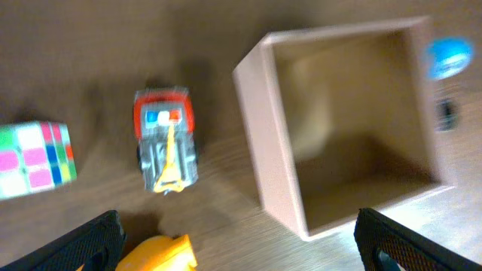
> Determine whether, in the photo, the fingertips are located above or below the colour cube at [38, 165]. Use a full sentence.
The fingertips appear below the colour cube at [38, 165] in the photo.
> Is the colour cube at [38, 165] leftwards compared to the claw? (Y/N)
Y
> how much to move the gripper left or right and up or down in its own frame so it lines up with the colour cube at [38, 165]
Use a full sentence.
Aligning the claw with the colour cube at [38, 165] in the gripper's own frame takes 0.177 metres left and 0.044 metres down.
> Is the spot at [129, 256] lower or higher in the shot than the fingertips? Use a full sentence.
The spot at [129, 256] is lower in the shot.
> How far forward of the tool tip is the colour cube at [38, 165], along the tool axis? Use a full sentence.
Along the gripper's pointing direction, the colour cube at [38, 165] lies ahead of the fingertips by 0.106 metres.
